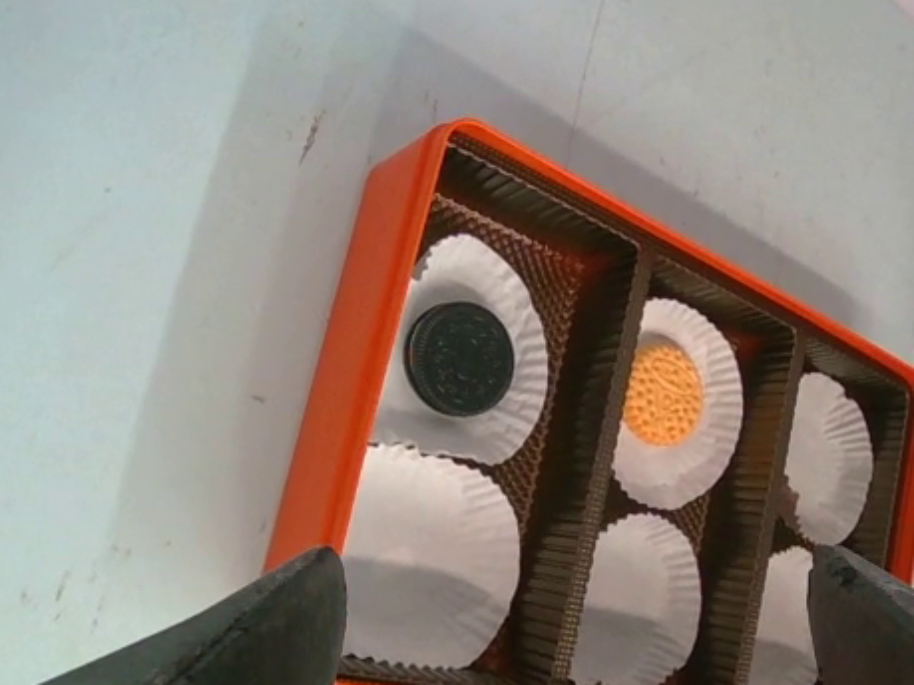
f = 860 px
Relative to the golden cookie seen at <662, 395>, is steering to the right a move away from or toward it?
a. toward b. away from
Answer: a.
Moving the golden cookie seen at <662, 395> away from the photo's centre by pushing: which side is the pusher on, left or right?
a. left b. right
Answer: a.
